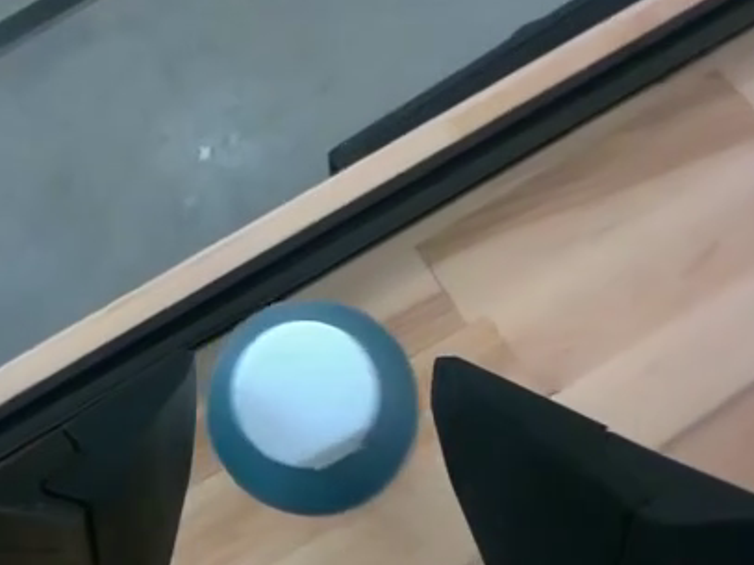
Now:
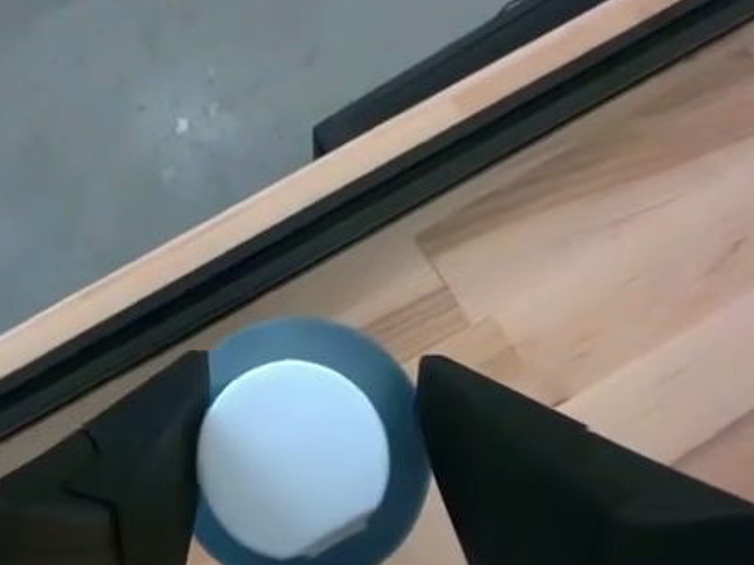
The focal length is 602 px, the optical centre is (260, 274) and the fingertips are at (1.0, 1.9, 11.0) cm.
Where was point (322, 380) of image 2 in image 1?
[327, 338]
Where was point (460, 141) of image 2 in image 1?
[452, 161]
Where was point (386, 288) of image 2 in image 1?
[388, 294]
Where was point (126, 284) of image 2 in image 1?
[144, 300]
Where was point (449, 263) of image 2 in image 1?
[446, 270]
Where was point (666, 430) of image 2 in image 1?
[653, 417]
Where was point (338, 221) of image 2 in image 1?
[342, 235]
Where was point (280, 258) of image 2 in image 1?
[290, 269]
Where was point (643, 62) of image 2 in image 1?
[619, 86]
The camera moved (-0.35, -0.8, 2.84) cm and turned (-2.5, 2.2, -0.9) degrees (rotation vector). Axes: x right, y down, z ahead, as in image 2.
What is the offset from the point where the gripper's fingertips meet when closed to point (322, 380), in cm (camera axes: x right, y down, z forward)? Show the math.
Same point in image 1: (327, 338)
Lens distortion: small
Without the rotation = (327, 338) rotated by (2.5, -2.2, 0.9) degrees = (303, 312)
Disparity in y = 312 − 380 = -68 px
Pixels from centre = 312 − 274 = 38 px
Depth = (focal length × move down − pixels from centre × move ahead) / disparity = (602 × (-0.8) − 38 × 2.84) / (-68) = (-481.6 − 107.92) / (-68) = -589.52 / (-68) = 8.7 cm
Right of the camera = (x − centre x) × depth / focal length = (322 − 260) × 8.7 / 602 = 0.9 cm
Down from the camera = (y − centre y) × depth / focal length = (380 − 274) × 8.7 / 602 = 1.5 cm
From the fingertips = (right, down, depth) − fingertips = (0.9, 1.5, 8.7) − (1.0, 1.9, 11.0) = (-0.1, -0.4, -2.3) cm
If I closed now, would that point be between the fingertips? maybe
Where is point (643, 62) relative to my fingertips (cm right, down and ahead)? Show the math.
Same point in image 1: (619, 86)
Lens distortion: small
Without the rotation = (619, 86) rotated by (2.5, -2.2, 0.9) degrees = (596, 67)
Disparity in x = 596 − 643 = -47 px
Pixels from centre = 596 − 260 = 336 px
Depth = (focal length × move right − pixels from centre × move ahead) / disparity = (602 × (-0.35) − 336 × 2.84) / (-47) = (-210.7 − 954.24) / (-47) = -1164.94 / (-47) = 24.8 cm
Right of the camera ≈ 16.0 cm
Down from the camera ≈ -8.8 cm
From the fingertips = (right, down, depth) − fingertips = (16.0, -8.8, 24.8) − (1.0, 1.9, 11.0) = (15.0, -10.7, 13.8) cm
If I closed now, would that point be between the fingertips? no
